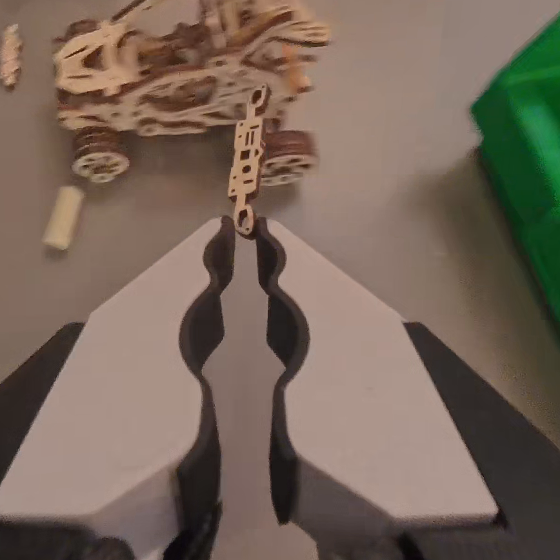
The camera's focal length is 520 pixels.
<question>What's the z-distance of the point at (411, 7) from the camera? Tell me briefly.</question>
<answer>The point at (411, 7) sits about 11.5 inches away.</answer>
<question>Ranking the point at (437, 147) and the point at (554, 451) by distance from the camera, which comes out farther? Tell me briefly.</question>
<answer>The point at (437, 147) is the more distant one.</answer>
<question>How far back from the lens is the point at (442, 350)? Tell me briefly.</question>
<answer>3.6 inches.</answer>
